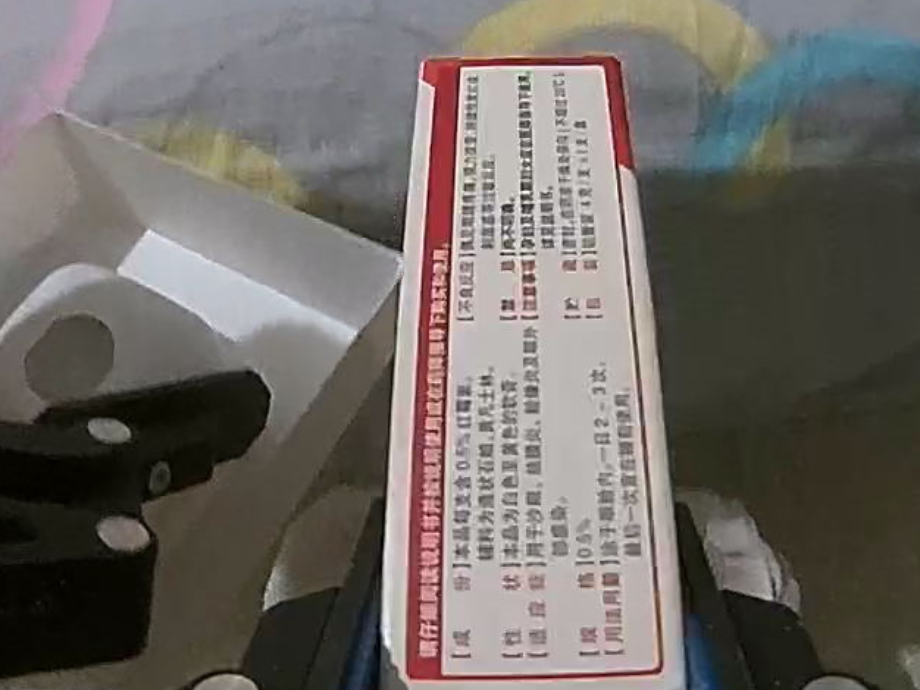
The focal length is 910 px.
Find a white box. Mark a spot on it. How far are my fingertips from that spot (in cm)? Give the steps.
Where the fingertips would meet: pixel (543, 560), depth ≈ 12.9 cm
White box: pixel (531, 590), depth ≈ 9.3 cm
Forward = object depth - fingertip depth = 9.3 - 12.9 = -3.6 cm
Right of the fingertips ≈ -0.2 cm
Down from the fingertips ≈ -0.7 cm
Total distance = √(forward² + right² + down²) = √((-3.6)² + (-0.2)² + (-0.7)²) = 3.7 cm
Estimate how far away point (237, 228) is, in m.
0.190
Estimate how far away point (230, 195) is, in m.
0.184
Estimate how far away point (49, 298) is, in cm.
16.4
